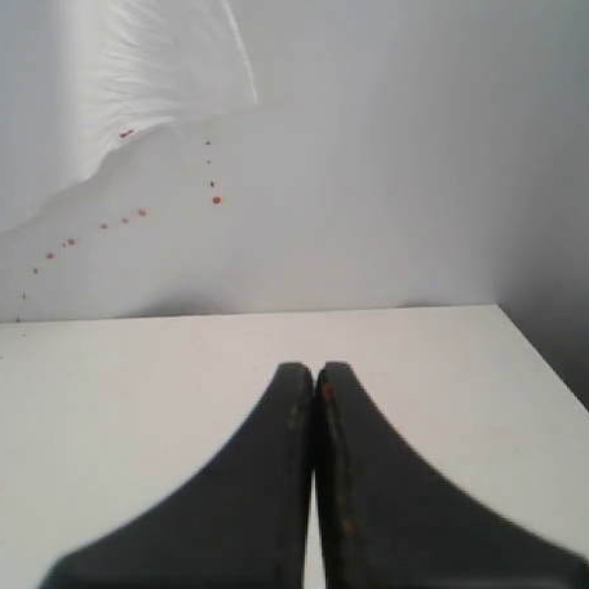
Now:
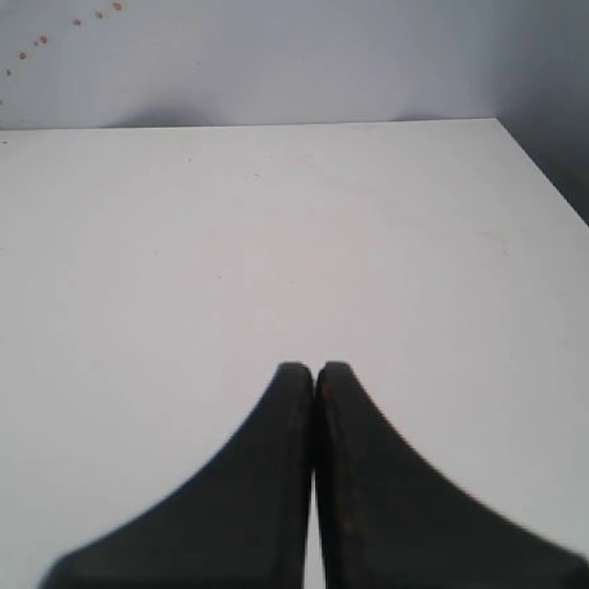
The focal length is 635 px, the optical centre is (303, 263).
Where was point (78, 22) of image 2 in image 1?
[104, 226]
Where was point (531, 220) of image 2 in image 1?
[540, 415]
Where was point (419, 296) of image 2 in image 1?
hidden
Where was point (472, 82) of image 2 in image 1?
[471, 272]
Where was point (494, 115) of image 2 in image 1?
[495, 302]
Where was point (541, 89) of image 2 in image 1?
[538, 278]
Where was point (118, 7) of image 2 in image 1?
[143, 213]
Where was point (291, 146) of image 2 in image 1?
[300, 335]
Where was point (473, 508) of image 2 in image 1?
on the gripper
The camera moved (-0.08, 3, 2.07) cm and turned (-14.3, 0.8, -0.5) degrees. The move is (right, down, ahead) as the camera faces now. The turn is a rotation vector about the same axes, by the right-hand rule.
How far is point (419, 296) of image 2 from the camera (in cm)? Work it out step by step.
In image 1: hidden, so can't triangulate
Depth by eye ≈ 46.7 cm
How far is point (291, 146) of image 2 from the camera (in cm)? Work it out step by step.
In image 1: (300, 335)
Lens distortion: small
With the camera's turn undone = (300, 335) rotated by (14.3, -0.8, 0.5) degrees = (291, 176)
Shift in y = 176 − 146 = 30 px
Pixels from centre = 176 − 263 = -87 px
Depth = (focal length × move down − pixels from centre × move ahead) / shift = (635 × 3 − (-87) × 2.07) / 30 = (1905 − (-180.09)) / 30 = 2085.09 / 30 = 69.5 cm
